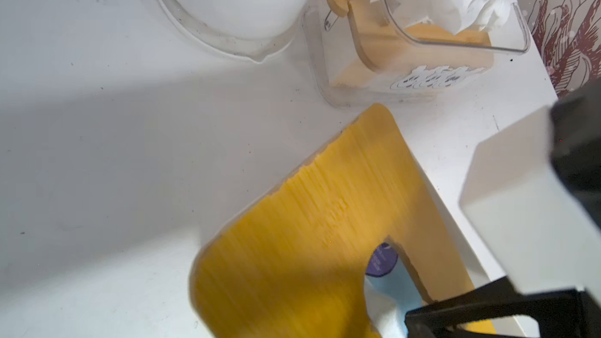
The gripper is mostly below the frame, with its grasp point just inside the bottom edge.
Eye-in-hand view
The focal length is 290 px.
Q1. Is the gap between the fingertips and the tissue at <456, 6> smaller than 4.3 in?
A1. nope

